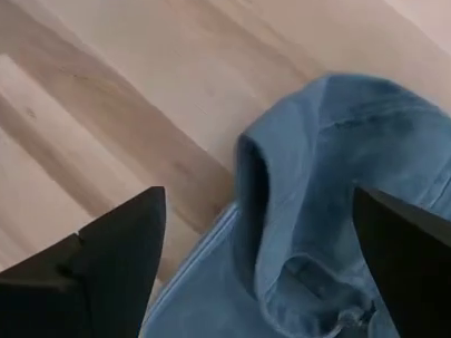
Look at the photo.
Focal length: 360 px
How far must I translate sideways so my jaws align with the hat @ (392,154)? 7.3 cm right
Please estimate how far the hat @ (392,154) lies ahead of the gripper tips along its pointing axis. 7.6 cm
